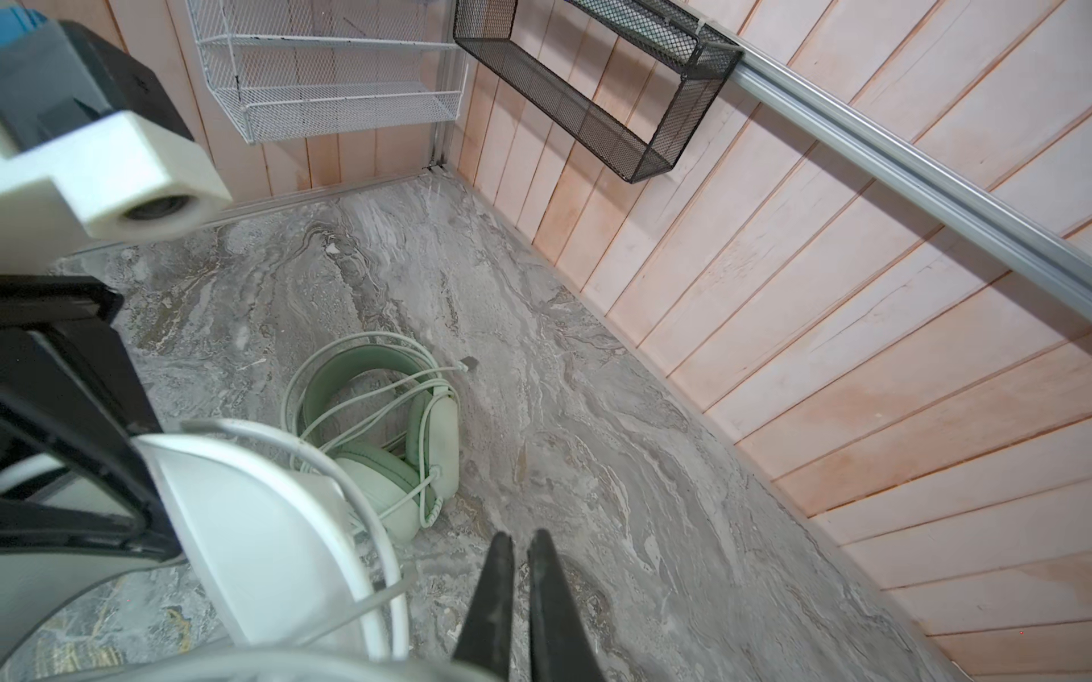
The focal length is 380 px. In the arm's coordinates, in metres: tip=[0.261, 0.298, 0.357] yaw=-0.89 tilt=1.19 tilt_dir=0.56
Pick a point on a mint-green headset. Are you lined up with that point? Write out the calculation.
Mint-green headset: pixel (407, 484)
Spot straight below the gripper: (409, 649)
Error right in the image ≈ -0.027 m
Error up in the image ≈ 0.102 m
Image right, in the arm's axes = (cos(yaw), sin(yaw)) = (cos(-0.89), sin(-0.89)) = (0.629, -0.777)
Image up, in the arm's axes = (-sin(yaw), cos(yaw)) = (0.777, 0.629)
Move = error right · image right + error up · image up = -0.027 · (0.629, -0.777) + 0.102 · (0.777, 0.629) = (0.062, 0.085) m
Goal = tip + move = (0.261, 0.298) + (0.062, 0.085) = (0.323, 0.383) m
Distance to move = √(0.062² + 0.085²) = 0.105 m
Lined up (within 0.02 m)? 0.105 ≥ 0.02, so no
